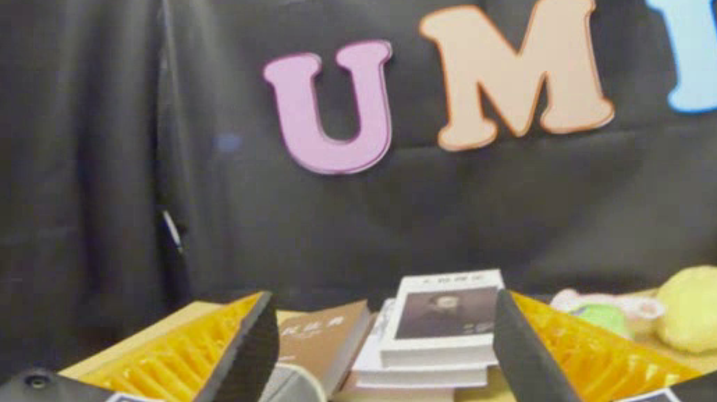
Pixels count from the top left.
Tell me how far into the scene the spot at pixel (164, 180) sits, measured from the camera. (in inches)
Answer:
46.4
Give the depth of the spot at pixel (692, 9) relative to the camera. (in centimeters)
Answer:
70.0
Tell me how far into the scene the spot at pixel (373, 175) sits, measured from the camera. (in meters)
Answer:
1.040
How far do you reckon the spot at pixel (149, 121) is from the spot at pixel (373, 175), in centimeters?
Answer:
64.2
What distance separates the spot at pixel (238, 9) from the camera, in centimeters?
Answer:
109.4
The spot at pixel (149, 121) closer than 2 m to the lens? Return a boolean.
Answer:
True
